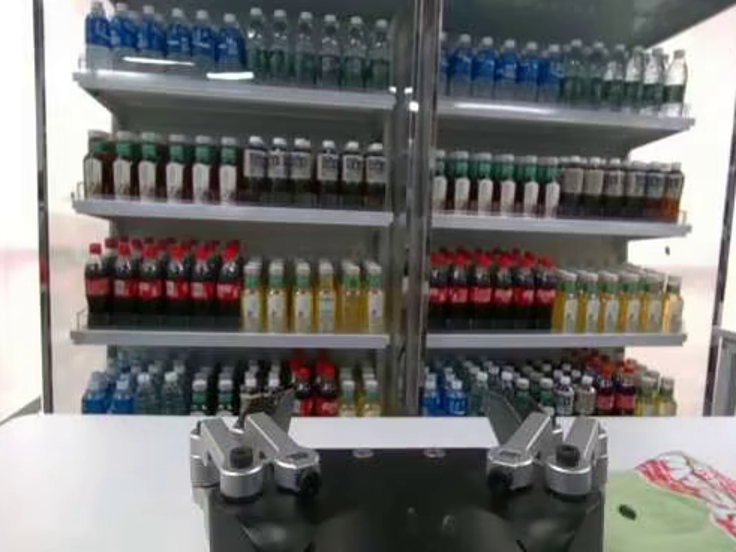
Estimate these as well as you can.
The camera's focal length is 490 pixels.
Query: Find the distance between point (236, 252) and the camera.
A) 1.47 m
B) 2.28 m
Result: A
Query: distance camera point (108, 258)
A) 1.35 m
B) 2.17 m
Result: A
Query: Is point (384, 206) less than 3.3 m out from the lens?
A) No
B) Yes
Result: B
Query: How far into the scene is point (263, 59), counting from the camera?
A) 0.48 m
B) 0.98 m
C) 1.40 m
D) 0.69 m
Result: C
